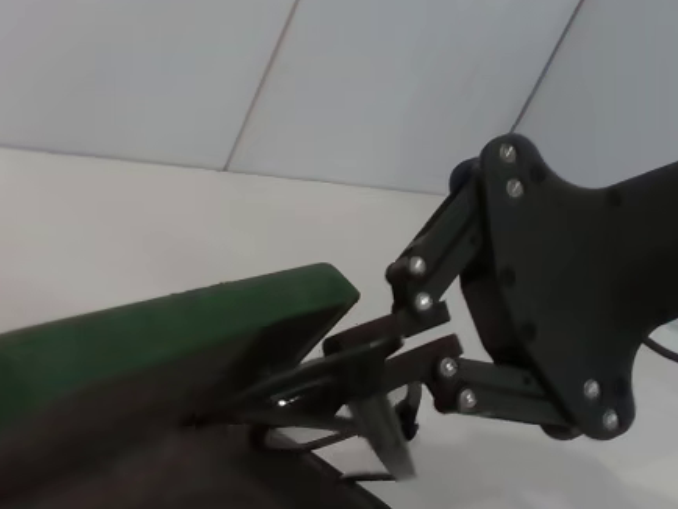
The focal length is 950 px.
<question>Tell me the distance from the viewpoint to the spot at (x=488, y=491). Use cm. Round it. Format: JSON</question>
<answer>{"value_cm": 40}</answer>
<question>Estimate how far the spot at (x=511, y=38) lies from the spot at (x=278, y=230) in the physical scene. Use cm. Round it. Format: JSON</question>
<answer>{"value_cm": 35}</answer>
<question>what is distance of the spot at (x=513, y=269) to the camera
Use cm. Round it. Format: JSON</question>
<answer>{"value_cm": 25}</answer>
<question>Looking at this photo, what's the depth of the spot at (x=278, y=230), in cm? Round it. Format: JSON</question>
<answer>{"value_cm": 58}</answer>
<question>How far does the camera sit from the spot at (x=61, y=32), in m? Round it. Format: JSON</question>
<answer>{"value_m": 0.48}</answer>
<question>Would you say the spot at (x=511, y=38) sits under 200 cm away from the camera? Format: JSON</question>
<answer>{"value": true}</answer>
